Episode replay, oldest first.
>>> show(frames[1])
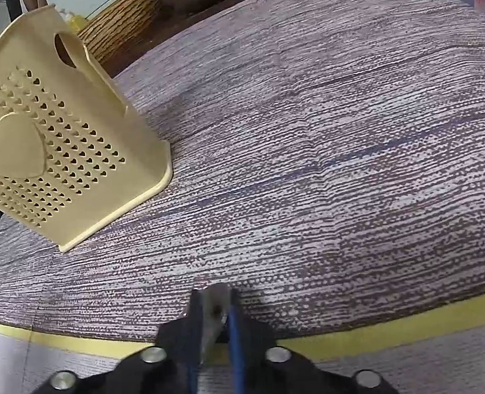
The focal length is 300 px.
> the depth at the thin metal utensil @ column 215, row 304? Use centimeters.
12.2
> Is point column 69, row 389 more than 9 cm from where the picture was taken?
No.
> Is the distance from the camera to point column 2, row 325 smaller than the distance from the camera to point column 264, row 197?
No.
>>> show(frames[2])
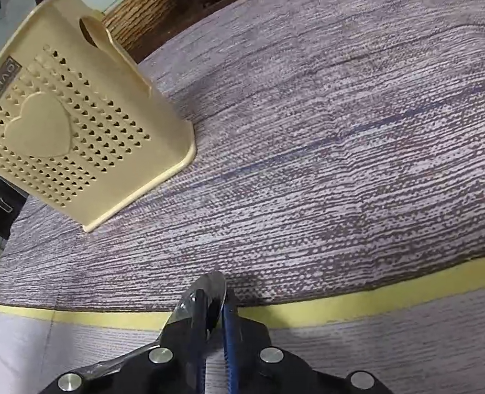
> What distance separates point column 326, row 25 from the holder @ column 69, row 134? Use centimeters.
24.3
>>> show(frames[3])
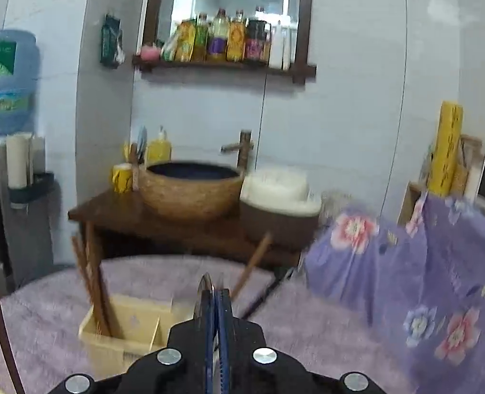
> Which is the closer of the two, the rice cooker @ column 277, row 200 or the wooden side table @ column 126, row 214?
rice cooker
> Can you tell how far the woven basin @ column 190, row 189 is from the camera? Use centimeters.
86.8
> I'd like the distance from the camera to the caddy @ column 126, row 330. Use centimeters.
30.7
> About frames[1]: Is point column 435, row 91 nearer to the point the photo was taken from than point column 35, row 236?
Yes.
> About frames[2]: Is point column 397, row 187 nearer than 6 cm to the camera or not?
No.
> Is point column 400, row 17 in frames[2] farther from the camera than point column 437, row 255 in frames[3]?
No.
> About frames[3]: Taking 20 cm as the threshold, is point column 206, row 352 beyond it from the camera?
No.
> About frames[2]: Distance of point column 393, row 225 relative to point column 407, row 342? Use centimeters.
4.8
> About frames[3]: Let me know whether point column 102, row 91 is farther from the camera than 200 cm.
No.
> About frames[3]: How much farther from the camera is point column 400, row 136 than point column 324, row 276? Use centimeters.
34.9
